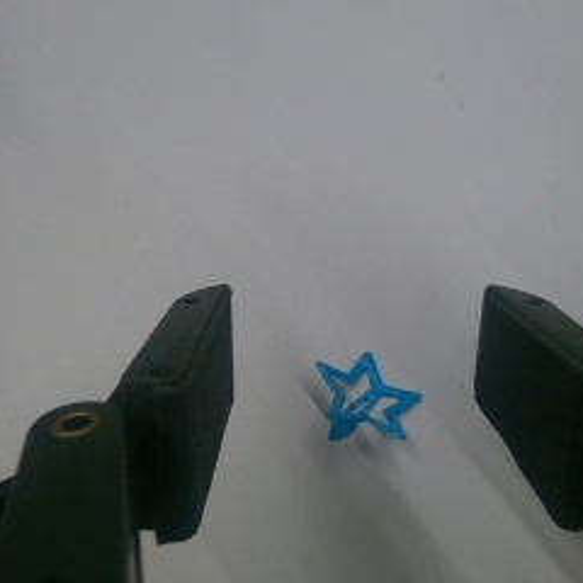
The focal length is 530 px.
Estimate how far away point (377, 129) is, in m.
0.209
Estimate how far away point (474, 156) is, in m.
0.198
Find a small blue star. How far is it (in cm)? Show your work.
Location: (346, 416)
Opposite edges: (330, 405), (412, 391)
Span in the image = sqrt((412 - 330)^2 + (405 - 391)^2) = 83 px
Real span: about 2.3 cm
Depth = focal length * real span / span in the image = 530 * 2.3 / 83 = 14.7 cm
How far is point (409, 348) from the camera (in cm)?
15.6
